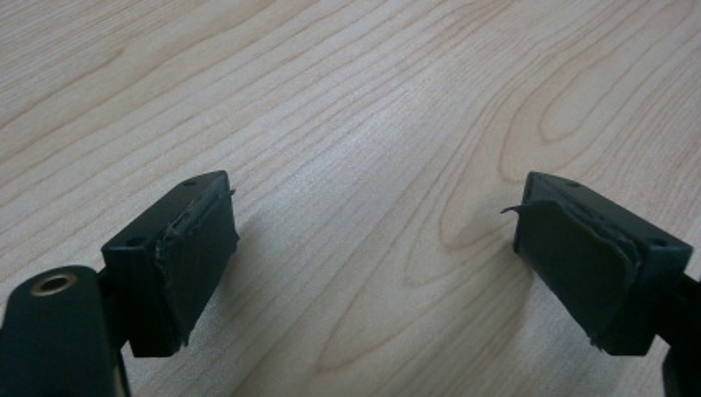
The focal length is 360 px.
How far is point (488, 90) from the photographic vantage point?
0.127 meters

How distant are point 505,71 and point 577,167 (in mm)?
43

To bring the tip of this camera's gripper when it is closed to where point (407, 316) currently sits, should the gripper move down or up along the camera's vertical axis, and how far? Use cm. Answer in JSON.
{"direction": "down", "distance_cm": 2.9}

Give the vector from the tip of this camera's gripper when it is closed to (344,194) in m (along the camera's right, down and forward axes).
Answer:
(-0.012, -0.003, -0.002)

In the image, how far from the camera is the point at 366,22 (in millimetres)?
140

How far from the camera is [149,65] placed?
13.0cm

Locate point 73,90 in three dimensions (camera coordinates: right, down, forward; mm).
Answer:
(-97, -38, 125)

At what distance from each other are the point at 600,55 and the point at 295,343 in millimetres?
149

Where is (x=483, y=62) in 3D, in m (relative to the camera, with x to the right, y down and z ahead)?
(0.049, -0.051, 0.132)

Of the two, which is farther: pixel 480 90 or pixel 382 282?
pixel 480 90

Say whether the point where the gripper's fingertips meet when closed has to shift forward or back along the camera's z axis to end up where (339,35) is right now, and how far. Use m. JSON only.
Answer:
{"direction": "forward", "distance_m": 0.026}

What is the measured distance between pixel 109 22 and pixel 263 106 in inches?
3.01

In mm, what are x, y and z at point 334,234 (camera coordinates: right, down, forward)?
(-5, 10, 104)

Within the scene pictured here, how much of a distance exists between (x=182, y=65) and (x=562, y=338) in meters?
0.149

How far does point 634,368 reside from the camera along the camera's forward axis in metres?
0.091

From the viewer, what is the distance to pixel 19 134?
11.7cm

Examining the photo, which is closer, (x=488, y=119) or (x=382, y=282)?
(x=382, y=282)

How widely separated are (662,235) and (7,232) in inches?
6.28

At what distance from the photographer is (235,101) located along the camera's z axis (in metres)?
0.123

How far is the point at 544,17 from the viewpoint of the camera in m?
0.143

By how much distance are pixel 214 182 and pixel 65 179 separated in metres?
0.064

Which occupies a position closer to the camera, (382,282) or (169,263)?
(169,263)

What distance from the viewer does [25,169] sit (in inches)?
4.41

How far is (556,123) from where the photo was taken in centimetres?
12.1

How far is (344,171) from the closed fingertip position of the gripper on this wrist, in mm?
16

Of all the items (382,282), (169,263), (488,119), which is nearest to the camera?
(169,263)

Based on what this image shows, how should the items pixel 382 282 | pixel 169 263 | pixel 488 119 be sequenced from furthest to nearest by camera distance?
pixel 488 119, pixel 382 282, pixel 169 263
